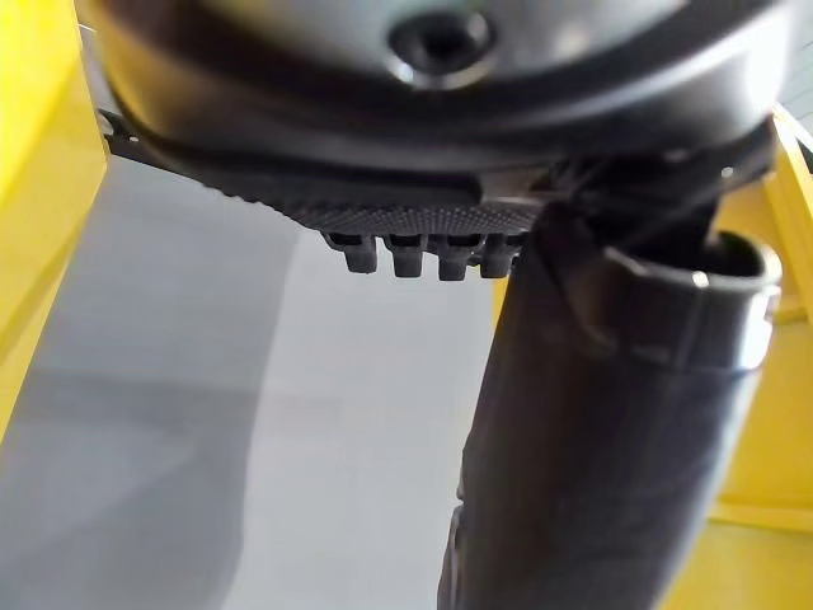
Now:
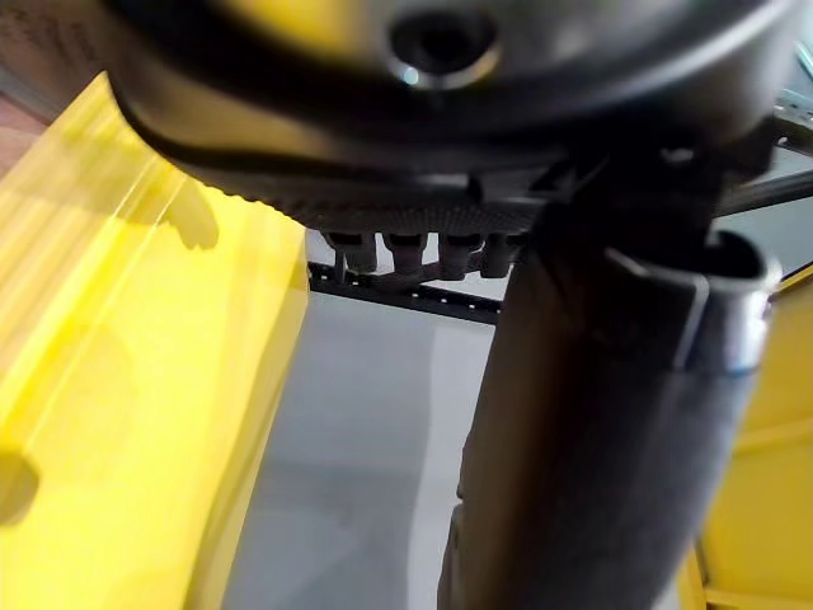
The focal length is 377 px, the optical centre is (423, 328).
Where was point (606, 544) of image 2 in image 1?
on the gripper
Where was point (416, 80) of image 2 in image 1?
moved
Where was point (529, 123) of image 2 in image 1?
on the gripper
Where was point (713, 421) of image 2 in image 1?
on the gripper
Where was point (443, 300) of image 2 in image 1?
hidden
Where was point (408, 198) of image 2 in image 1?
on the gripper
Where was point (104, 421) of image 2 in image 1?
out of view
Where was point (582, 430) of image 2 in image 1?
on the gripper
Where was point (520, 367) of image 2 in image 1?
on the gripper
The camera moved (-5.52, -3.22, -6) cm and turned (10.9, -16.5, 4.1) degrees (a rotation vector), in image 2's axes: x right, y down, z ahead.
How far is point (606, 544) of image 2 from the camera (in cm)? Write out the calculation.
In image 1: it moves with the camera, so can't triangulate
Depth by eye ≈ 5.3 cm
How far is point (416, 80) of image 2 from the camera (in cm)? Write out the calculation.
In image 1: it moved, so can't triangulate
Depth by eye ≈ 4.3 cm
